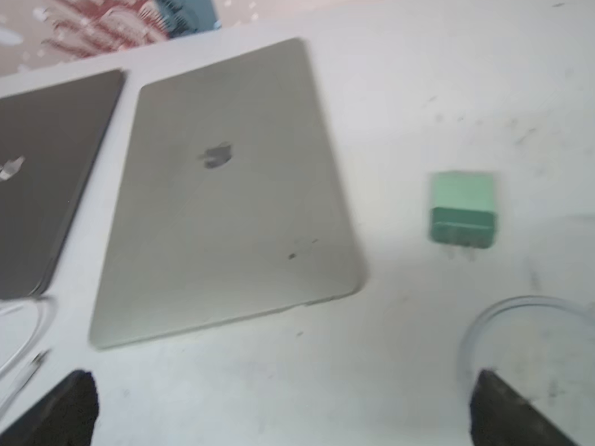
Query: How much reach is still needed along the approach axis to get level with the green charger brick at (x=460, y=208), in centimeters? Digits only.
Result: 16.7
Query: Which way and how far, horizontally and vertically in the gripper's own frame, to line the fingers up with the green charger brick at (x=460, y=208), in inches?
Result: right: 5.0 / down: 2.0
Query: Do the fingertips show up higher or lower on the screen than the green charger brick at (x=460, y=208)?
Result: lower
